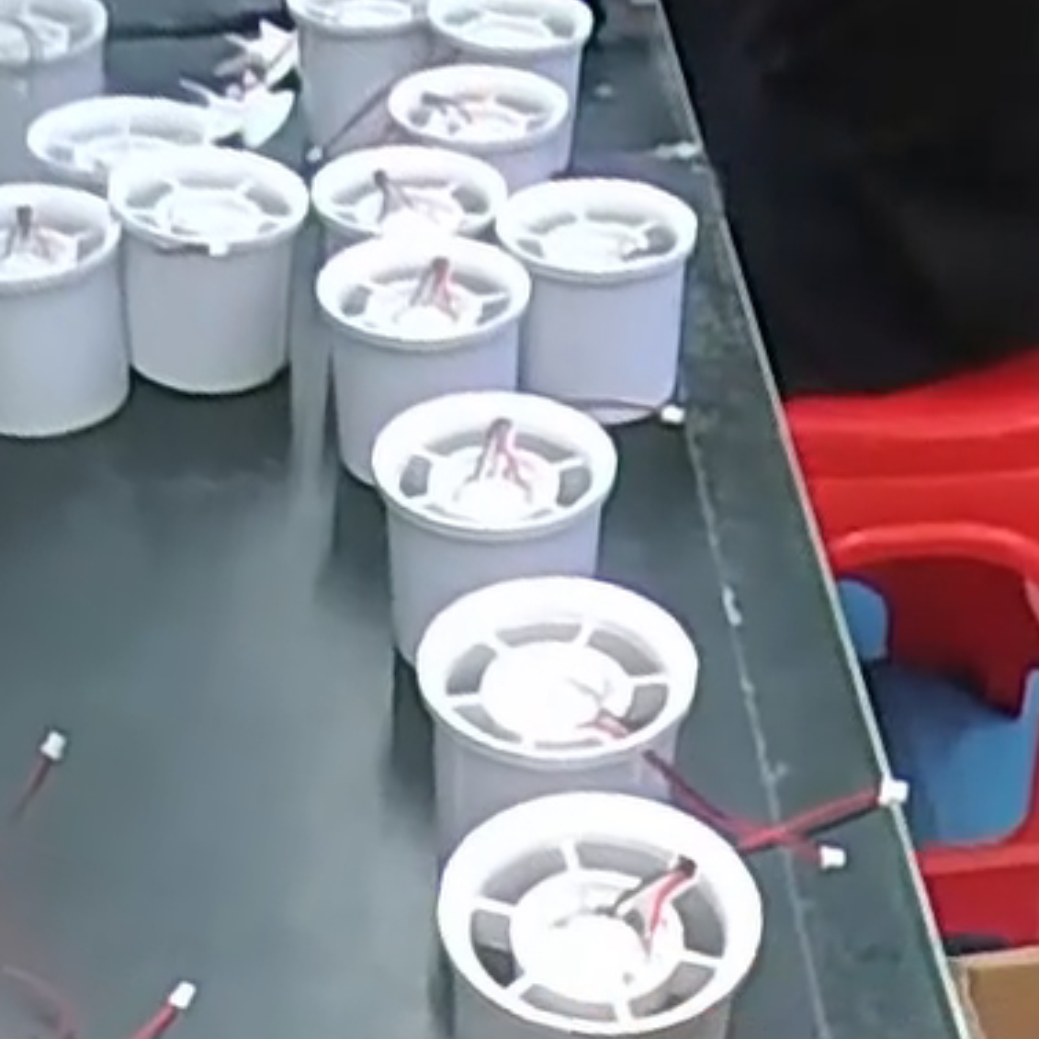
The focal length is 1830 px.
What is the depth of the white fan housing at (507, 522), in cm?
44.8
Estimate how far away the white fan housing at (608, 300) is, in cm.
53.7
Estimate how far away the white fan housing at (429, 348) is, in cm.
51.0
